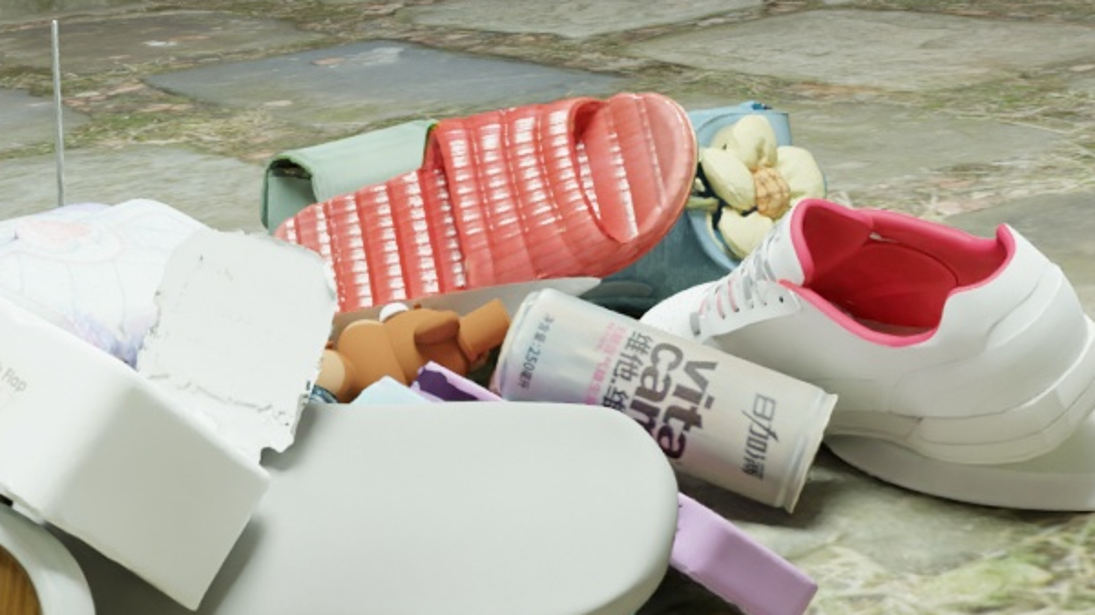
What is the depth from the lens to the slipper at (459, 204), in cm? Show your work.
Edges: (274, 233), (693, 174)
True size parallel to the image plane ≈ 22.5 cm
Size in the image = √((693 − 274)² + (233 − 174)²) = 423 px
Focal length ≈ 1670 px
Distance from the camera = focal length × true size / size in the image = 1670 × 22.5 / 423 = 88.8 cm
